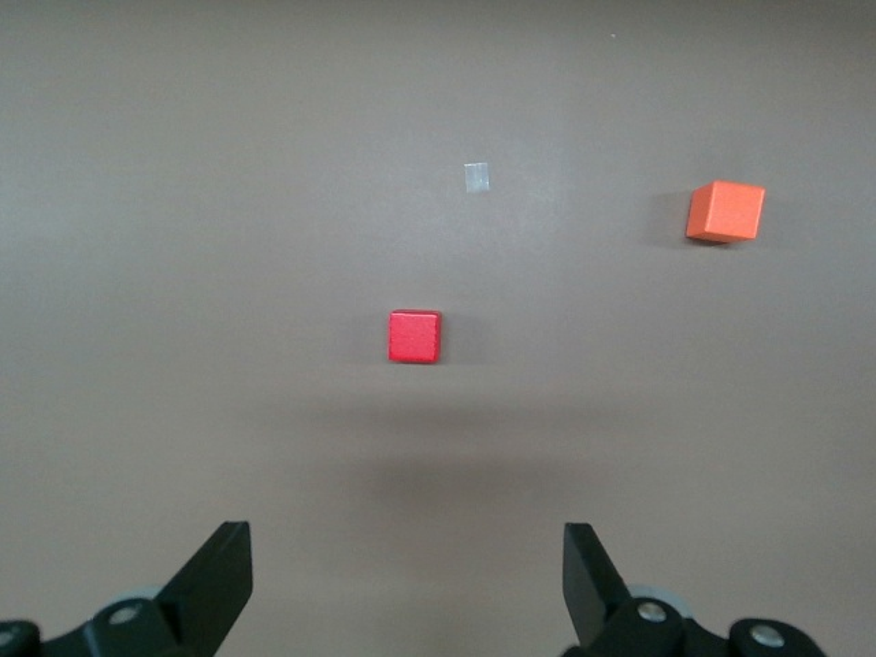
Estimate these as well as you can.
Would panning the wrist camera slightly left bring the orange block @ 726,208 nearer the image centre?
no
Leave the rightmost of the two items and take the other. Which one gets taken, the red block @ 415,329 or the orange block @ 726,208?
the red block
